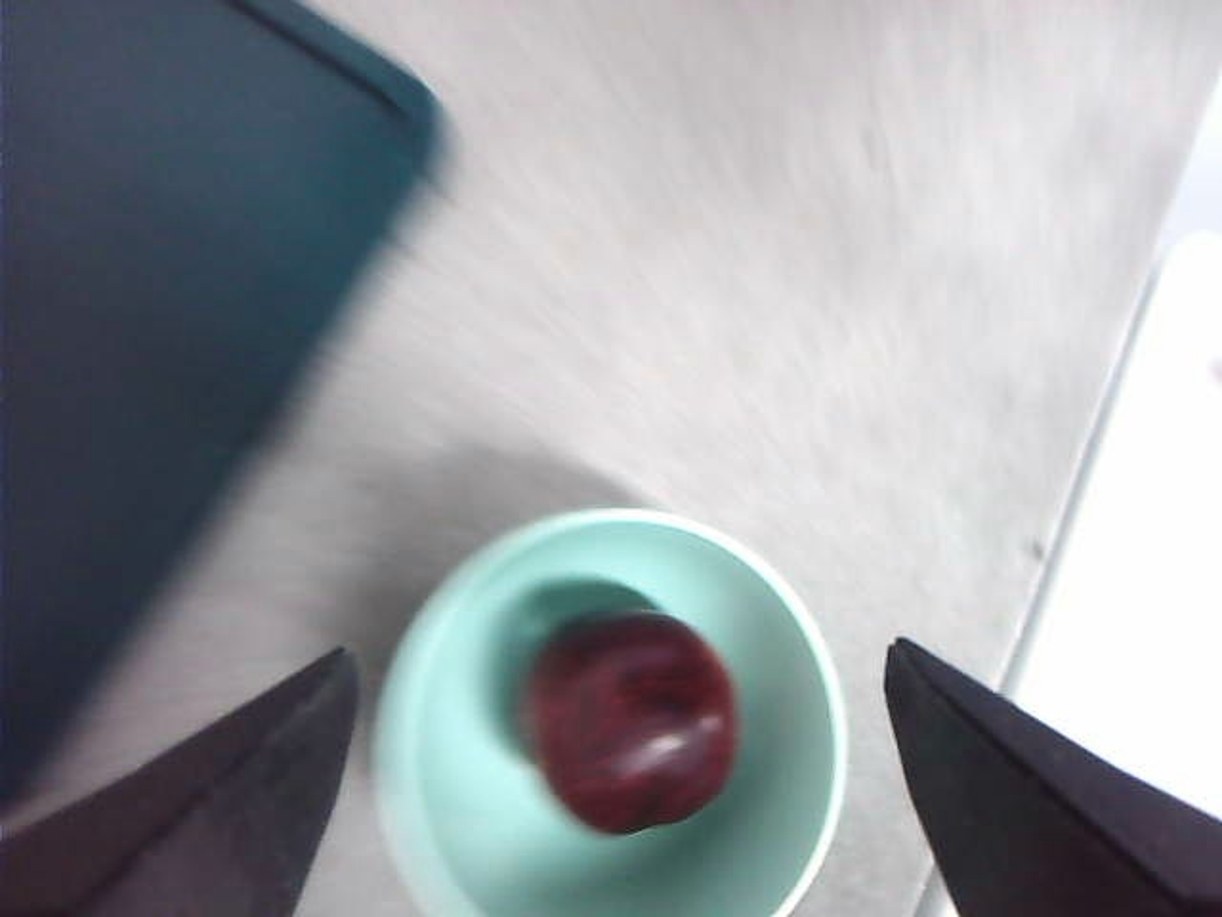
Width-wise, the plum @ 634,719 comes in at 5.6 cm.
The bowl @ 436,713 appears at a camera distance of 24.3 cm.
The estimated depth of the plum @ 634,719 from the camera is 22.5 cm.
